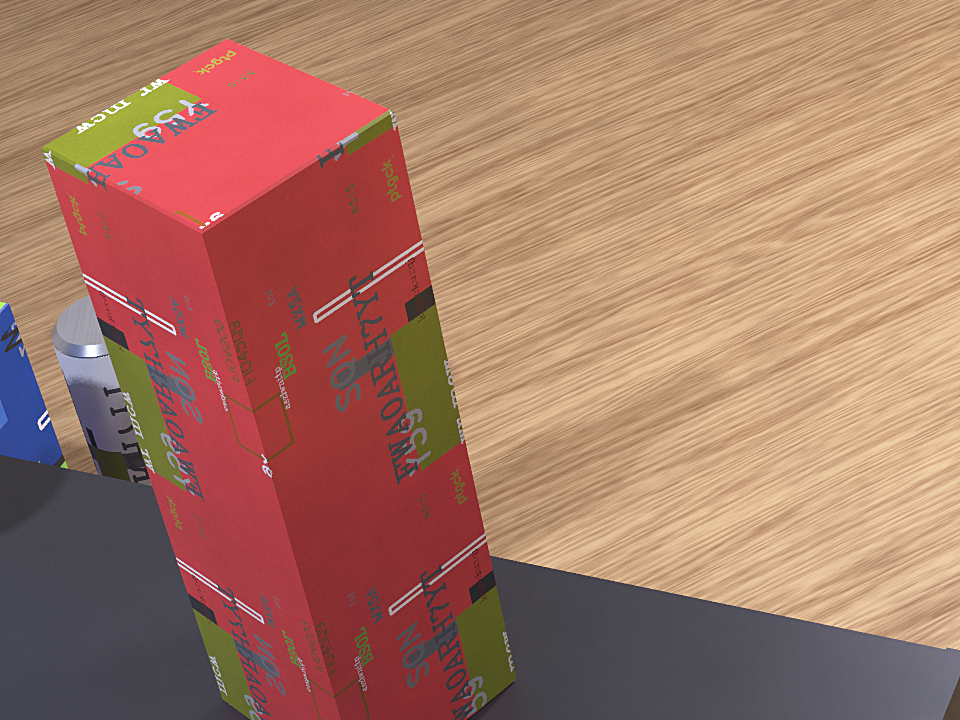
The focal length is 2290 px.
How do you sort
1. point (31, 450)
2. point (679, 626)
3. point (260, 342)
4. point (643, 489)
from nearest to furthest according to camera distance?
point (260, 342) < point (679, 626) < point (31, 450) < point (643, 489)

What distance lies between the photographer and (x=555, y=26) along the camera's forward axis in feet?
5.110

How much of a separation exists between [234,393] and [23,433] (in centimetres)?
44.7

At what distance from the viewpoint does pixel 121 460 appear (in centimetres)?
115.7

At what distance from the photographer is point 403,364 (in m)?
0.660

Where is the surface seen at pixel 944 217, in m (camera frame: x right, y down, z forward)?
(0.267, -0.082, 1.314)

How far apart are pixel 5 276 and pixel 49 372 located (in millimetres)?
115

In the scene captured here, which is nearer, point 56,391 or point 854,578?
point 854,578

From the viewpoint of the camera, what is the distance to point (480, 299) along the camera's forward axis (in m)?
1.324

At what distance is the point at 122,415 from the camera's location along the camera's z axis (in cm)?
113.9

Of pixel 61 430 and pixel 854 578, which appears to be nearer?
pixel 854 578

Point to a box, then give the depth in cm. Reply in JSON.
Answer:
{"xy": [289, 388], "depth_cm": 63.1}

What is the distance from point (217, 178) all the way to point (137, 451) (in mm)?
565

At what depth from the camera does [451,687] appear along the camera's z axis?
731 millimetres

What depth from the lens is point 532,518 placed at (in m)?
1.168

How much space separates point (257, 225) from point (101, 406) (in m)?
0.554

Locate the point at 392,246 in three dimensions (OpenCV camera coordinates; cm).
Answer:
(-2.4, -3.2, 63.9)

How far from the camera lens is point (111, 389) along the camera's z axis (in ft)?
3.703
